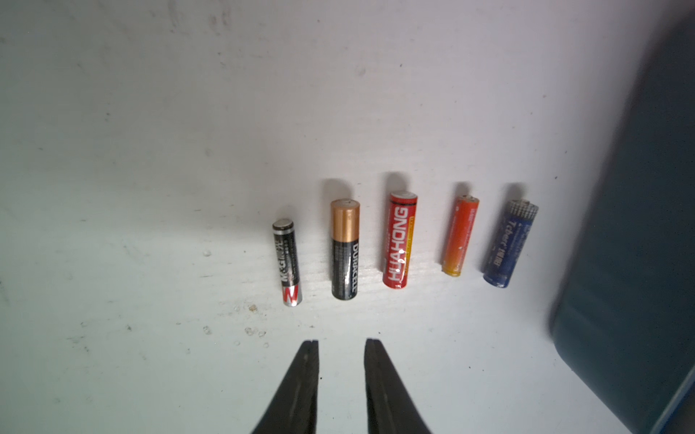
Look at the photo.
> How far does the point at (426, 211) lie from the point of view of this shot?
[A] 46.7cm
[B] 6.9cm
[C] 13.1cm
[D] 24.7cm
[C] 13.1cm
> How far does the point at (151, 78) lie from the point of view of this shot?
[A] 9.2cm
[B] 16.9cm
[A] 9.2cm
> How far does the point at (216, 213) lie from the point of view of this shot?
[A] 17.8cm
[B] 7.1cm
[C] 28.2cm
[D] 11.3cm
[D] 11.3cm
